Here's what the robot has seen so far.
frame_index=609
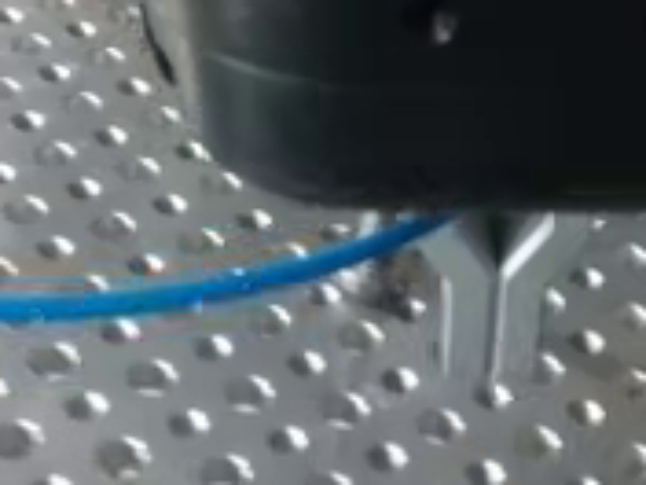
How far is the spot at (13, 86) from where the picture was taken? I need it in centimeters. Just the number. 28.9
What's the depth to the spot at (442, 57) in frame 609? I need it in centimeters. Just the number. 8.0
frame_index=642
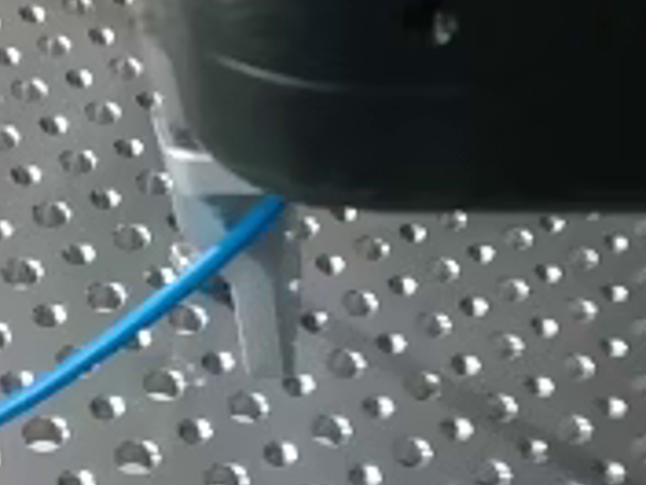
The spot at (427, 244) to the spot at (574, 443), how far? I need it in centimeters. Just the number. 6.8
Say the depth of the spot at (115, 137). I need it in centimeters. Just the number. 30.2
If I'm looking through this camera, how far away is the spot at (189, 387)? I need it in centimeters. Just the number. 25.4
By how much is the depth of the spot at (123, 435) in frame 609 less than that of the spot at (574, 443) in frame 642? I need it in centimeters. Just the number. 4.9
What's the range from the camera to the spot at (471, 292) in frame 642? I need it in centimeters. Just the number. 29.1
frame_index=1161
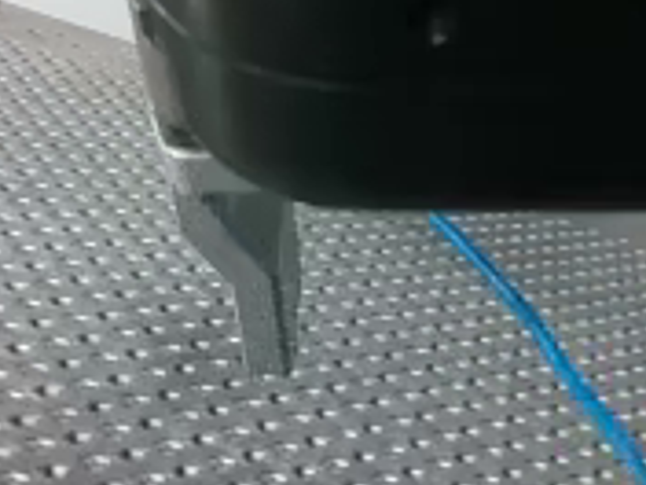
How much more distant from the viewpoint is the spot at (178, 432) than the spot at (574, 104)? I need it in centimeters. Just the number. 33.7
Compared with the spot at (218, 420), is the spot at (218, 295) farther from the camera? yes
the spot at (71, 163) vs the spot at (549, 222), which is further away spot at (549, 222)
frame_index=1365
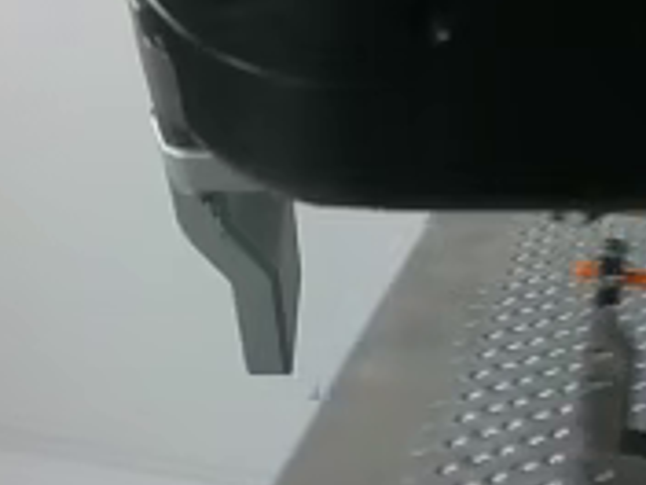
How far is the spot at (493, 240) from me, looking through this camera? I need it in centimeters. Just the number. 65.1
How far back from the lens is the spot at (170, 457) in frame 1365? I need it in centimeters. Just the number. 158.2
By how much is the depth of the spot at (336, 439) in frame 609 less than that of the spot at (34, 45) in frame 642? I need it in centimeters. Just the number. 10.0
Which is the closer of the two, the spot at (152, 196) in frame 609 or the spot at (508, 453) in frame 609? spot at (508, 453) in frame 609
